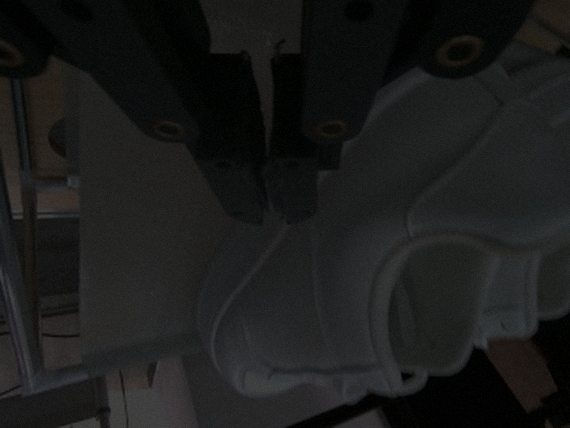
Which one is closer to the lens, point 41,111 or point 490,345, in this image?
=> point 41,111
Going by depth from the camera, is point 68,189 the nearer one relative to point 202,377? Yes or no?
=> yes
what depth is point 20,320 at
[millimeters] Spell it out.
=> two hundred millimetres
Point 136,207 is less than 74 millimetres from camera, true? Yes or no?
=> no
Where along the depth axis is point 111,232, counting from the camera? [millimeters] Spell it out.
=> one hundred eighty-four millimetres
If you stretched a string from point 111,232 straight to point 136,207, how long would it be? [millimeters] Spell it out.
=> eighteen millimetres
